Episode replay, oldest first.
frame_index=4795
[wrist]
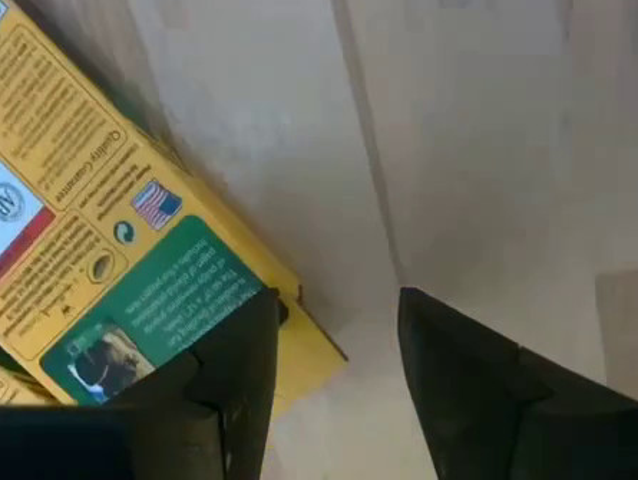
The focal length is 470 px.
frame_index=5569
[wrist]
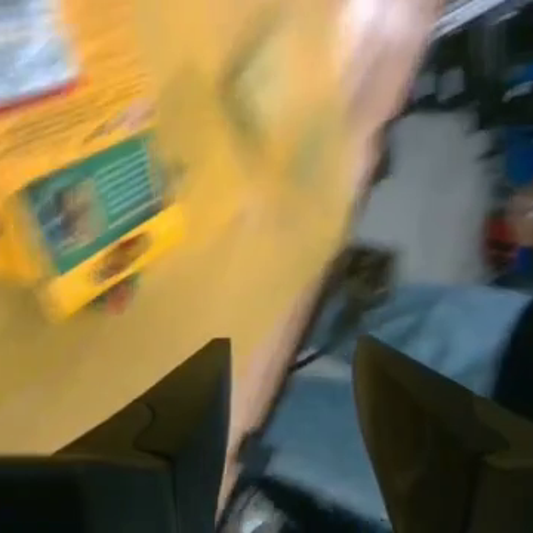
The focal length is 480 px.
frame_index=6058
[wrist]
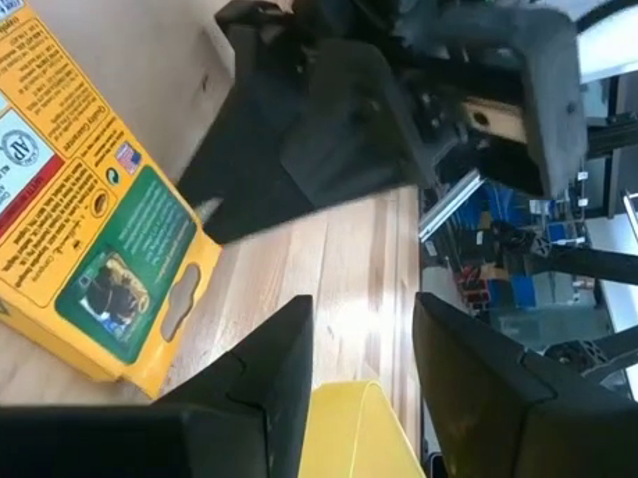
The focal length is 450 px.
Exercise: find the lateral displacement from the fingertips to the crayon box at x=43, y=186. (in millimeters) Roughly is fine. 88 left
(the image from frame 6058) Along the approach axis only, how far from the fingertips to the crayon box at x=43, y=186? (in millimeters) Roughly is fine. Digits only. 23
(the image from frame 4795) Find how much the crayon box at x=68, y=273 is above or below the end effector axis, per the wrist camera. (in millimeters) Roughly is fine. 9 up
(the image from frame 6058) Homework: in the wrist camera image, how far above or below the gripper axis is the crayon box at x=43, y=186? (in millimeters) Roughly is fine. 25 up
